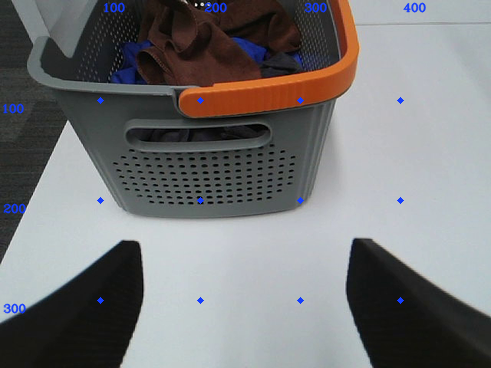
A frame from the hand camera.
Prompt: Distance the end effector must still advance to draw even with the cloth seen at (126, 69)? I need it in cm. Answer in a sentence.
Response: The axial distance from the jaws to the cloth seen at (126, 69) is 37.9 cm.

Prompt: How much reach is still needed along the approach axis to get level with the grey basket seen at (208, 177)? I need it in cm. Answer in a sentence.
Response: In the gripper's forward direction, the gap from the tips to the grey basket seen at (208, 177) measures 22.9 cm.

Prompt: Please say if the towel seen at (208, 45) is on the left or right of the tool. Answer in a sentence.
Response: In the photo, the towel seen at (208, 45) is found to the left of the gripper.

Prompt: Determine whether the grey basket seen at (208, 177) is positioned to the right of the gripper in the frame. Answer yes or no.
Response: No

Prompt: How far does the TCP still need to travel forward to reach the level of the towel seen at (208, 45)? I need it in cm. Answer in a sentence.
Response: Projected onto the approach axis, the distance from the fingertips to the towel seen at (208, 45) comes to 36.2 cm.

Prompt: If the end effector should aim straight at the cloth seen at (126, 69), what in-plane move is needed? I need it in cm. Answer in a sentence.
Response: For the TCP to aim directly at the cloth seen at (126, 69), the required in-plane correction is 13.9 cm to the left and 1.9 cm up.

